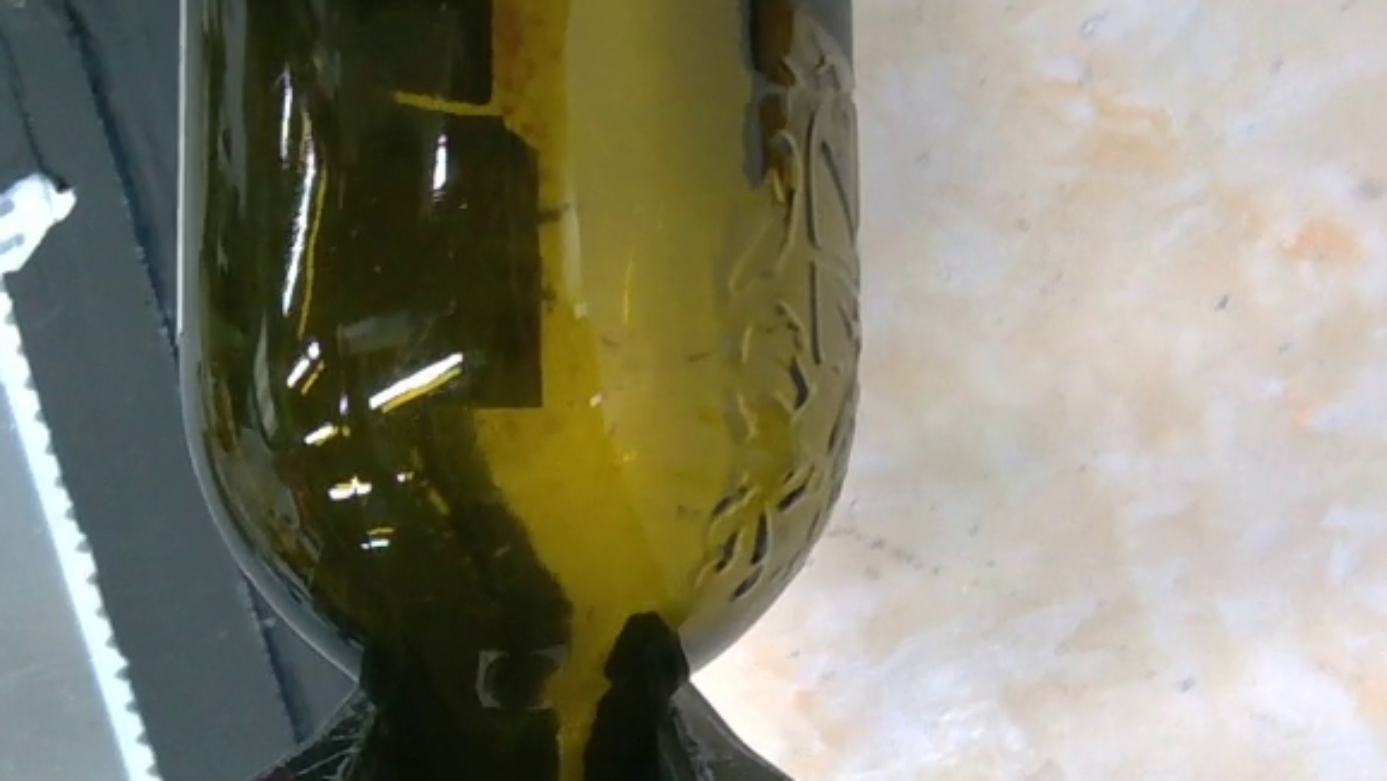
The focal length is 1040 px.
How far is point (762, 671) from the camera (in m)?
0.280
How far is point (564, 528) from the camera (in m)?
0.100
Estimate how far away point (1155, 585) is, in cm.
24.9
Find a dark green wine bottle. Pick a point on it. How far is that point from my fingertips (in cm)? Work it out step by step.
Where the fingertips would meet: pixel (535, 675), depth ~ 14.9 cm
Dark green wine bottle: pixel (523, 164), depth ~ 9.3 cm
Ahead = object depth - fingertip depth = 9.3 - 14.9 = -5.6 cm
Right of the fingertips ~ 0.0 cm
Down from the fingertips ~ -5.4 cm
Total distance = sqrt(ahead**2 + right**2 + down**2) = sqrt((-5.6)**2 + 0.0**2 + (-5.4)**2) = 7.8 cm
